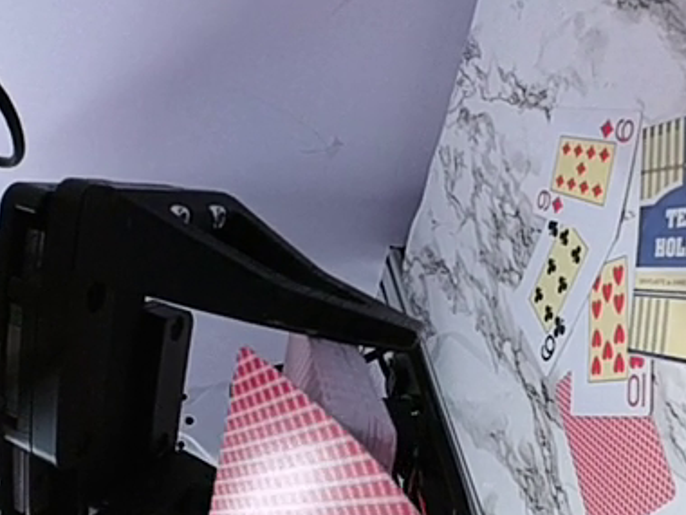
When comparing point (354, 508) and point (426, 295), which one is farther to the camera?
point (426, 295)

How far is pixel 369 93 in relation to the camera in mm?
553

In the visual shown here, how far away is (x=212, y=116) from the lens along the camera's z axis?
1.828ft

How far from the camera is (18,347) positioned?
13.7cm

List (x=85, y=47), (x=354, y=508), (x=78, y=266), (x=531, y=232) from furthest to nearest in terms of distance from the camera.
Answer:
(x=85, y=47) → (x=531, y=232) → (x=78, y=266) → (x=354, y=508)

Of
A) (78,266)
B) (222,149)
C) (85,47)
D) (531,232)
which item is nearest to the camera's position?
(78,266)

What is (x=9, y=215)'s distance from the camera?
0.14m

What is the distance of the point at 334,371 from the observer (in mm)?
116

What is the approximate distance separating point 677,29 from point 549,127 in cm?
11.6

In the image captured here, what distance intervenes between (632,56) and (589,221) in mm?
85

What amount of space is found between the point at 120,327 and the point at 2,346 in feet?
0.10

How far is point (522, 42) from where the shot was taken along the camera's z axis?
1.258 feet

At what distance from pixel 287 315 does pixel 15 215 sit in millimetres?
70

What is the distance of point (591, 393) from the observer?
0.27m

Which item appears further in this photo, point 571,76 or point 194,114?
point 194,114

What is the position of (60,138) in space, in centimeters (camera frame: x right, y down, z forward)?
(-27.3, -11.4, 55.3)

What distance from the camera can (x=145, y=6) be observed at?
49.2 centimetres

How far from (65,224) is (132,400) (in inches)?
2.64

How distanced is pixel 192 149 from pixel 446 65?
0.816 feet

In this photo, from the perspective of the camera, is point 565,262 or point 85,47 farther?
point 85,47

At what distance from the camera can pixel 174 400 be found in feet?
0.64

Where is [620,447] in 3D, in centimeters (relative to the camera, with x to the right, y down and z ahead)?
(12.0, 8.3, 24.5)

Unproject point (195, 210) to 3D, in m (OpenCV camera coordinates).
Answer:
(-0.037, -0.012, 0.154)
